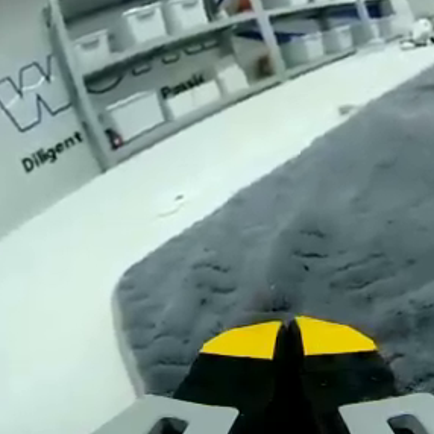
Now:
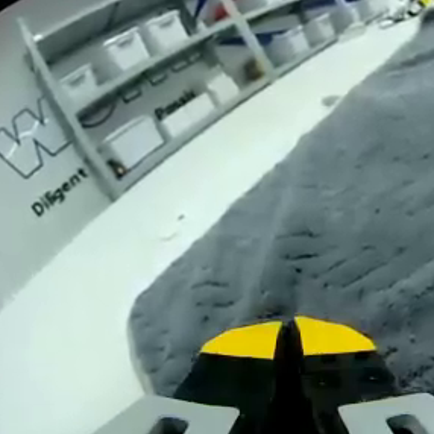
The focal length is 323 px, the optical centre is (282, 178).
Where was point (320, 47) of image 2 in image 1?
[337, 57]
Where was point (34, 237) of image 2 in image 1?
[18, 192]
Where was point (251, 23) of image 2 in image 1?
[272, 20]
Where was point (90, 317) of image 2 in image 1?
[72, 281]
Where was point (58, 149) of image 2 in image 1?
[59, 109]
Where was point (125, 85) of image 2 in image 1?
[137, 58]
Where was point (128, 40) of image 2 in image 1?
[148, 13]
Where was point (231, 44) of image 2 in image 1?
[248, 37]
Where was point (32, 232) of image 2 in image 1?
[17, 187]
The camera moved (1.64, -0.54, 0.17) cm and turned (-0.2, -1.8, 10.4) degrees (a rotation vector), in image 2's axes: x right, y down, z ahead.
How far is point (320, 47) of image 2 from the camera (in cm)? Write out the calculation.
Match in image 1: (337, 57)
Lens distortion: too large to triangulate
Depth ≈ 306.2 cm
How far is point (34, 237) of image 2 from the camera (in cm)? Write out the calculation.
Match in image 1: (18, 192)
Lens distortion: too large to triangulate
Depth ≈ 186.3 cm
